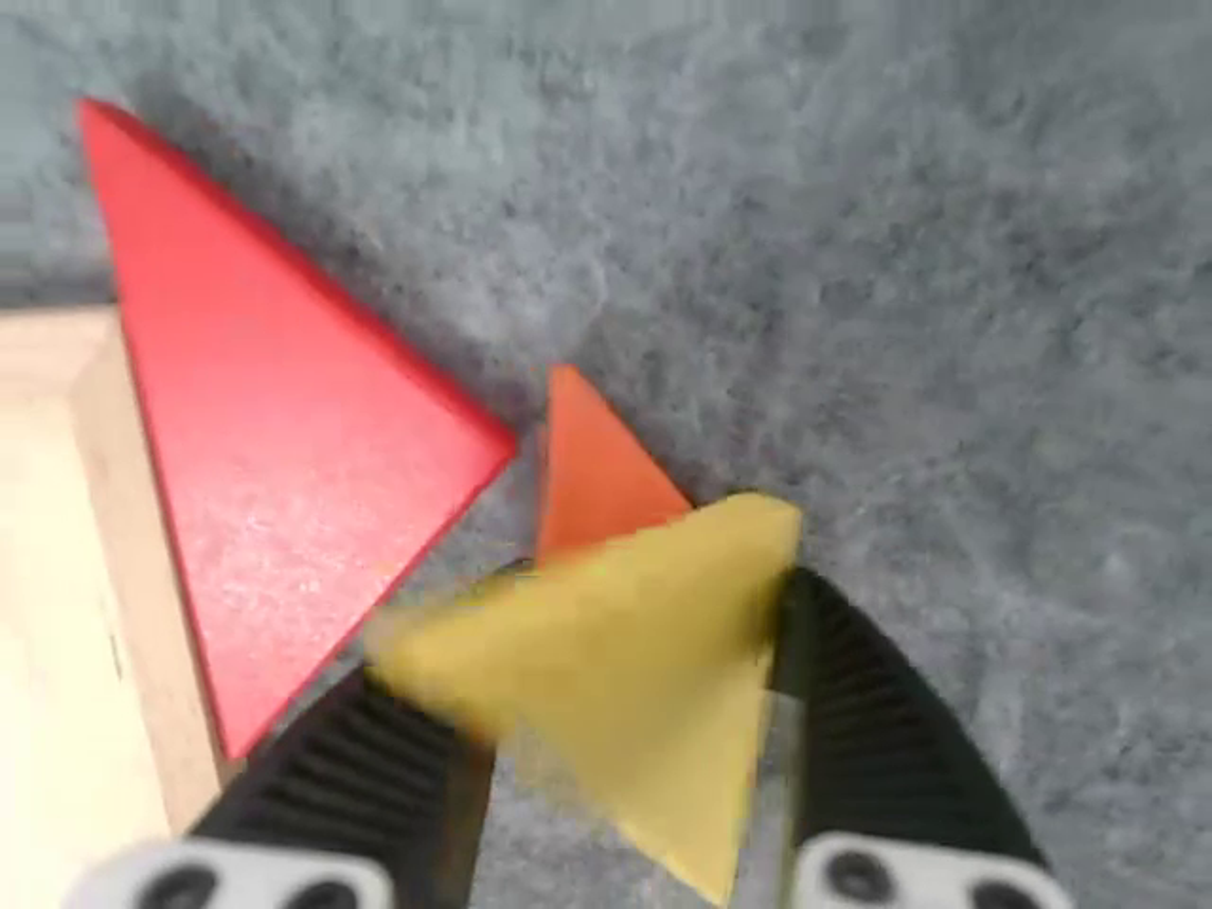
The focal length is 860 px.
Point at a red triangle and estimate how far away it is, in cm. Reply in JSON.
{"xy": [283, 445], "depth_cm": 12.2}
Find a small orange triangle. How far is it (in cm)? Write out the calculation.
Position in the image: (595, 485)
Opposite edges: (542, 462), (663, 470)
Size in pixels = √((663 − 542)² + (470 − 462)²) = 121 px
Actual size ≈ 1.8 cm
Distance from the camera = focal length × actual size / size in pixels = 860 × 1.8 / 121 = 12.8 cm
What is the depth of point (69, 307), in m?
0.127
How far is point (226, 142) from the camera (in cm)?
11.9
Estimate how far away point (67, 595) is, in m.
0.139
